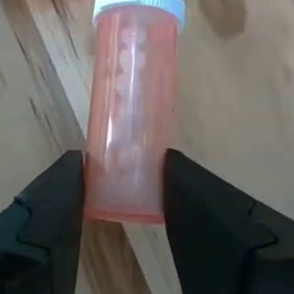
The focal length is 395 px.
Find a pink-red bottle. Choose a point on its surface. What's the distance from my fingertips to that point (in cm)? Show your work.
Where the fingertips would meet: pixel (129, 170), depth ≈ 11.0 cm
Pink-red bottle: pixel (126, 117), depth ≈ 10.4 cm
Forward = object depth − fingertip depth = 10.4 − 11.0 = -0.6 cm
Right of the fingertips ≈ -0.1 cm
Down from the fingertips ≈ -1.5 cm
Total distance = √(forward² + right² + down²) = √((-0.6)² + (-0.1)² + (-1.5)²) = 1.6 cm
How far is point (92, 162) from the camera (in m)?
0.103
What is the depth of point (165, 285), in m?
0.122
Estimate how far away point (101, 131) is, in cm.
10.5
